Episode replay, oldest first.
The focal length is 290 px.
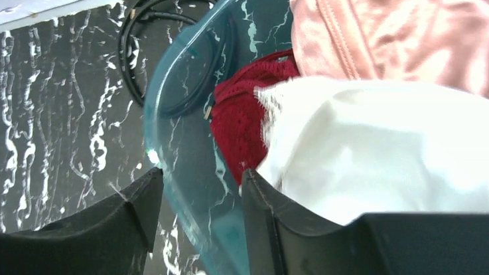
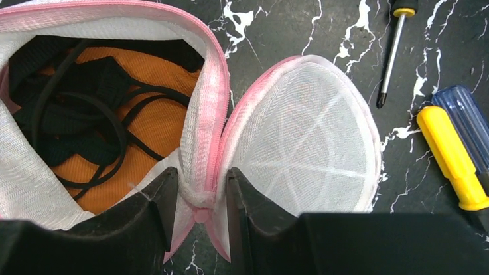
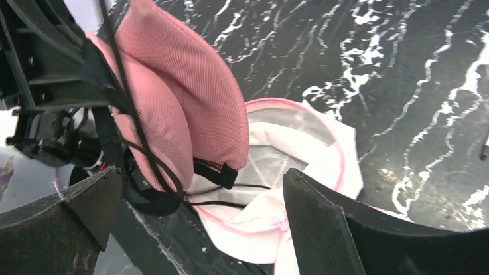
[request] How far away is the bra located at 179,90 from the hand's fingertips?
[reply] 7.5 centimeters
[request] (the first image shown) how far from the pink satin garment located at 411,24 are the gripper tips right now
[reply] 14.8 centimeters
